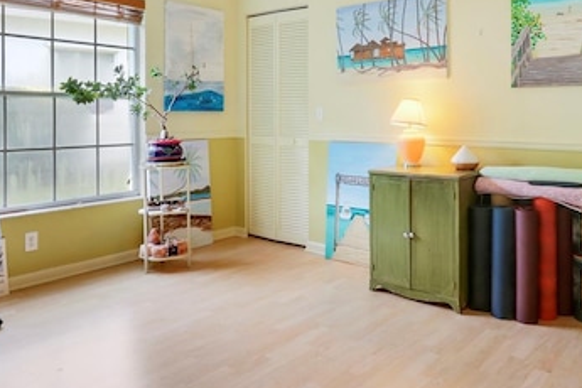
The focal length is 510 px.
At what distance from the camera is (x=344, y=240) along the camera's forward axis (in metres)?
4.41

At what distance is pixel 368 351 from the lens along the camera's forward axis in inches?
109

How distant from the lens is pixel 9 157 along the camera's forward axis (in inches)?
149

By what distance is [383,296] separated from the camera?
3.60 metres

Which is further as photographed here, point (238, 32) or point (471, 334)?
point (238, 32)

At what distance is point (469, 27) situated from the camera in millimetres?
3536

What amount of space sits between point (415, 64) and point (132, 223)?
2739mm

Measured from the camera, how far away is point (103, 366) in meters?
2.65

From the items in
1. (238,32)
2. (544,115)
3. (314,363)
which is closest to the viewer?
(314,363)

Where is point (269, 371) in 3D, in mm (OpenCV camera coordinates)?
(-100, 844, 2560)

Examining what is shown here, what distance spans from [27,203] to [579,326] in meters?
3.84

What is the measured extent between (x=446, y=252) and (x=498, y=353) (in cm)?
74

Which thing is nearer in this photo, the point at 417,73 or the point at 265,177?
the point at 417,73

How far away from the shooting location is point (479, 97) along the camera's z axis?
356cm

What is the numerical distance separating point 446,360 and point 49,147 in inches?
126

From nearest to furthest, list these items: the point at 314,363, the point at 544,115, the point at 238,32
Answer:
1. the point at 314,363
2. the point at 544,115
3. the point at 238,32

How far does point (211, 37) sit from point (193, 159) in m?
1.20

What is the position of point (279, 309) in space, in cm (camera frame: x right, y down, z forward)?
(-7, 72, 335)

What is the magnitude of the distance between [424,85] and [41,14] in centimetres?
298

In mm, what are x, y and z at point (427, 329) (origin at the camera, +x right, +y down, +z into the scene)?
(803, 778, 3033)

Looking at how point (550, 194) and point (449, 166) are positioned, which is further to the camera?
point (449, 166)

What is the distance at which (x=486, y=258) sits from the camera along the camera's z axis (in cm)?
322

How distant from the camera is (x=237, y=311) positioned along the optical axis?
10.9 ft
